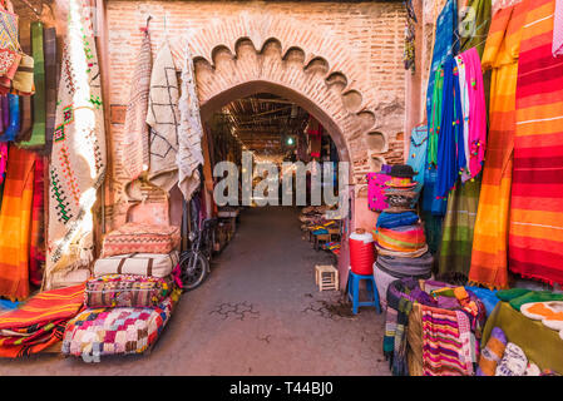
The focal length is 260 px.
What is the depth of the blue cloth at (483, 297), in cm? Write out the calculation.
Edges: (465, 285), (488, 315)
True size ≈ 30.5 cm
Apparent size = sqrt((488 - 465)^2 + (315 - 285)^2) = 38 px
Depth = focal length * true size / apparent size = 260 * 30.5 / 38 = 208.7 cm
